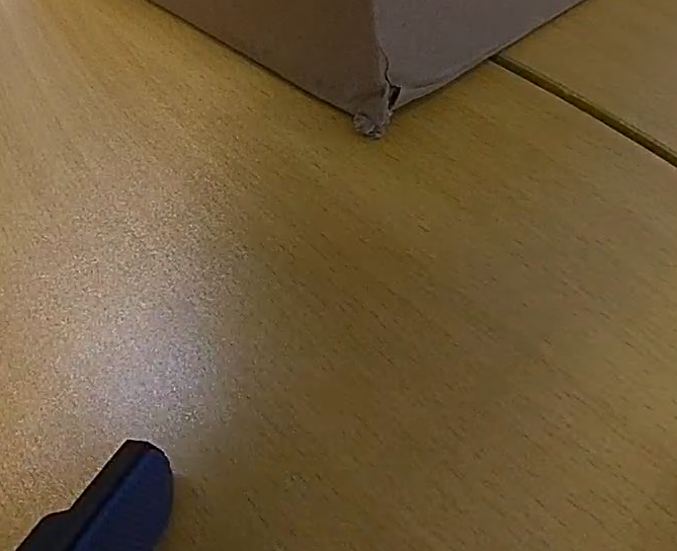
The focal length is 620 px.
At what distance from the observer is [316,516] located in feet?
0.385

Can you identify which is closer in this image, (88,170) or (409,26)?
(409,26)

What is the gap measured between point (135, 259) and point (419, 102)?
94 mm

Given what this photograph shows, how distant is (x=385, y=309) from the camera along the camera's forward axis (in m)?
0.143

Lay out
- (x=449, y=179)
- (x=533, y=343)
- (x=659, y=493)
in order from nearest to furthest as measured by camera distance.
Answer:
(x=659, y=493) < (x=533, y=343) < (x=449, y=179)

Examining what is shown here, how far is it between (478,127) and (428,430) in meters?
0.092

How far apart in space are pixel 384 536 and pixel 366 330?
4.6 cm

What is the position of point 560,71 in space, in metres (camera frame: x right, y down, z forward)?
(0.070, -0.066, 0.185)

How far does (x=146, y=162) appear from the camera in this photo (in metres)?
0.180

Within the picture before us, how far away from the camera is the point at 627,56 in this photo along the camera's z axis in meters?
0.188

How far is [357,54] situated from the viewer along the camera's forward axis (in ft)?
0.508

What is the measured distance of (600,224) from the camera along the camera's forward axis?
5.85 inches

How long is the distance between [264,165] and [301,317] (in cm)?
5.1

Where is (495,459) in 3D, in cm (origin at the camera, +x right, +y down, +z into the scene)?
(3.1, 3.7, 11.9)

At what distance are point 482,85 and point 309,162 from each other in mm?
61

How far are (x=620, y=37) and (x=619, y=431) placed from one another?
147 millimetres

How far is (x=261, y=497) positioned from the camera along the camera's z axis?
0.121 m

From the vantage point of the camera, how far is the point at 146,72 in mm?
210

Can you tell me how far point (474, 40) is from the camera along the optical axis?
17.3cm

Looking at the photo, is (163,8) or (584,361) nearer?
(584,361)

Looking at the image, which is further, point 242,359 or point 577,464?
point 242,359

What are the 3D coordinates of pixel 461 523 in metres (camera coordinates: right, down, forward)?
(0.023, 0.048, 0.113)

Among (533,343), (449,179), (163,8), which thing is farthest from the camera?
(163,8)
